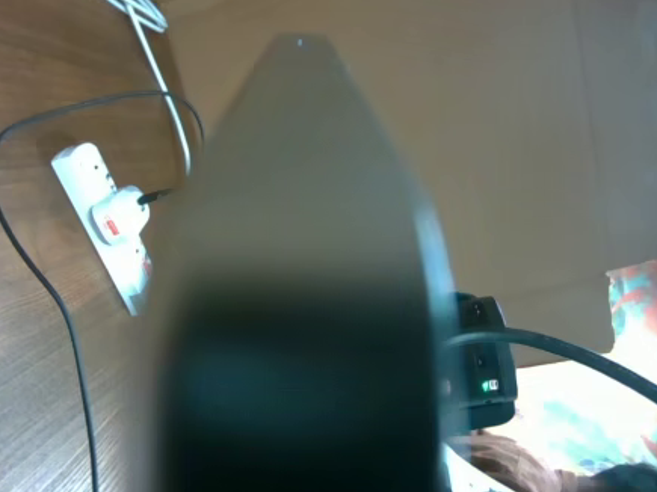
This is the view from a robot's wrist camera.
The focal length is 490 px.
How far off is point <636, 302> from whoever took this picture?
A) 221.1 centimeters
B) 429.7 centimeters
A) 221.1 centimeters
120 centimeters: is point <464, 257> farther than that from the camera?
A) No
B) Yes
A) No
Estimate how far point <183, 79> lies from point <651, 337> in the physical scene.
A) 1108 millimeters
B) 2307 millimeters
B) 2307 millimeters
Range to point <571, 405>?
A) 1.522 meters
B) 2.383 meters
B) 2.383 meters
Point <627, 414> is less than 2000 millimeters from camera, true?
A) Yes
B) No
B) No
